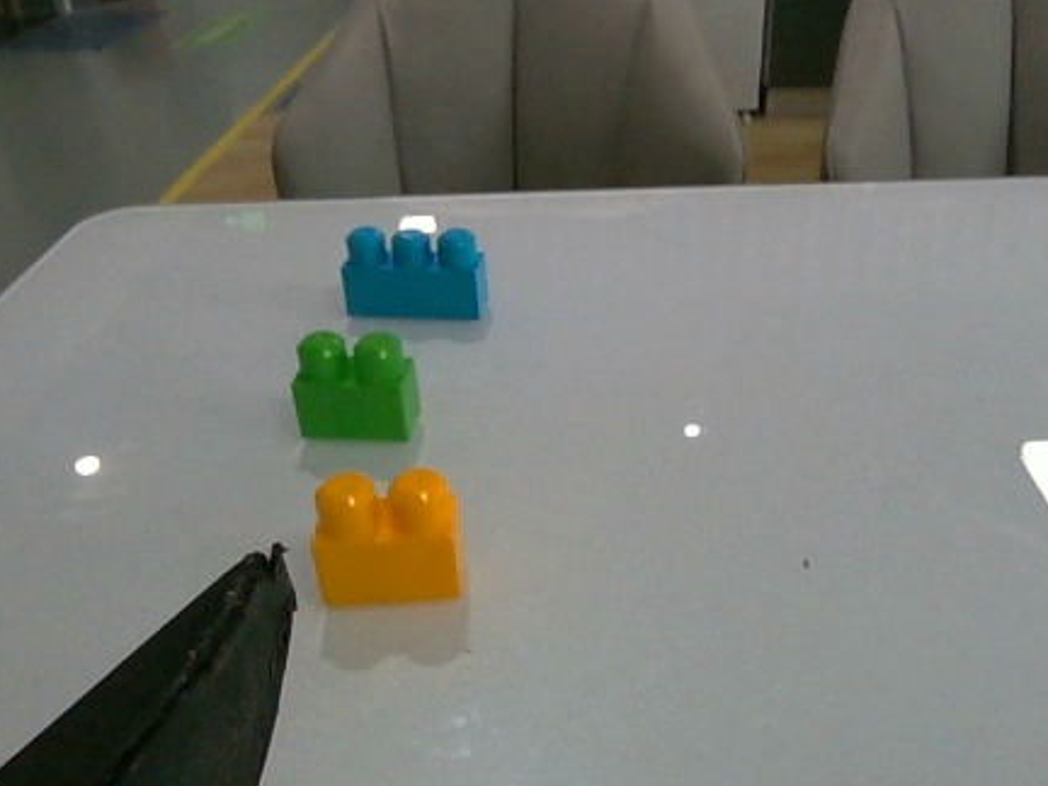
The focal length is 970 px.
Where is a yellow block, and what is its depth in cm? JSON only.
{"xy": [386, 547], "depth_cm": 42.3}
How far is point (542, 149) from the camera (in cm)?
106.7
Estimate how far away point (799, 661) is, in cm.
41.3
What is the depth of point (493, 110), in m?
1.061
